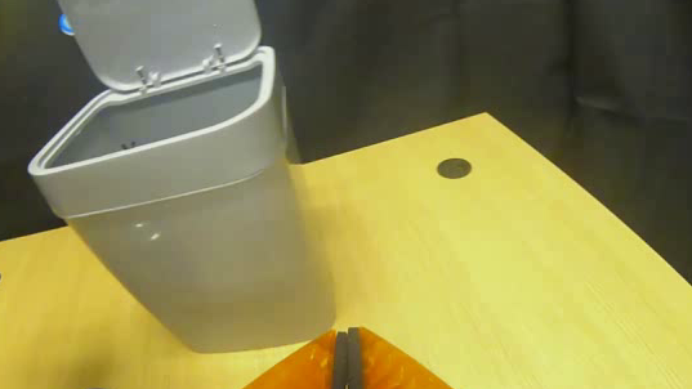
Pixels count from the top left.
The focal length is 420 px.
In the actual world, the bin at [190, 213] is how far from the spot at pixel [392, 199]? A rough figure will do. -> Approximately 351 millimetres
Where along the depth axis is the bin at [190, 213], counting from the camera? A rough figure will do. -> Approximately 287 millimetres
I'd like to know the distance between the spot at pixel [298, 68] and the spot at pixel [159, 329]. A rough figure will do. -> Approximately 492 millimetres
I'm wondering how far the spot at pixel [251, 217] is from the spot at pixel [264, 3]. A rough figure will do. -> Approximately 444 millimetres
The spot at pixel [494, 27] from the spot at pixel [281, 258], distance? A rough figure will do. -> Approximately 625 millimetres
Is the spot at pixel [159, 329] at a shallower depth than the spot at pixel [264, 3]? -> Yes
